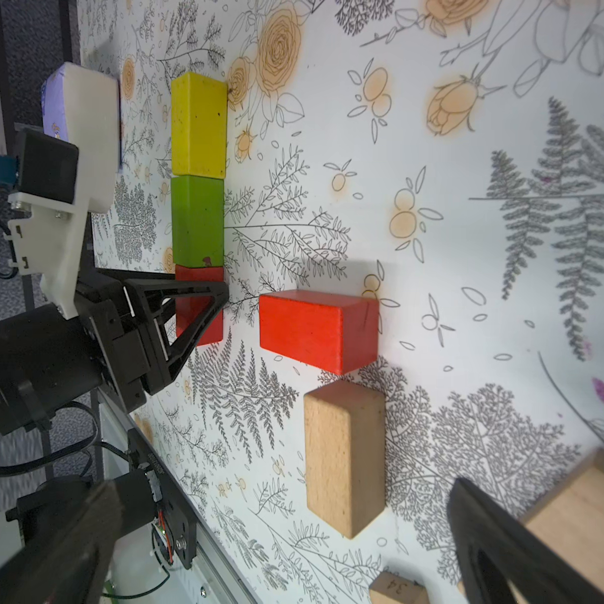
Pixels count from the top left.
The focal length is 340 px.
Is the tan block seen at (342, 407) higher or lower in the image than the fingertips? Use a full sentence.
In the image, the tan block seen at (342, 407) appears higher than the fingertips.

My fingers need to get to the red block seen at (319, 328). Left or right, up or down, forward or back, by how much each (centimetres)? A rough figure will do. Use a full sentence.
Your fingertips get to the red block seen at (319, 328) if you move the hand 2 cm right, 1 cm up and 7 cm forward.

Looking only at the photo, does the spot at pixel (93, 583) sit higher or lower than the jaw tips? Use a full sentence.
The spot at pixel (93, 583) is lower in the photo.

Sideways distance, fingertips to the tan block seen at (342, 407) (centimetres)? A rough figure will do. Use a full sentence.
The side-to-side move that centers the gripper on the tan block seen at (342, 407) is 3 cm right.

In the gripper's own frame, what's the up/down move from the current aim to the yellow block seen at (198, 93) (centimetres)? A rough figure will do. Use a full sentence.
Seen from the wrist camera, the yellow block seen at (198, 93) sits off the gripper axis vertically, at 10 cm up.

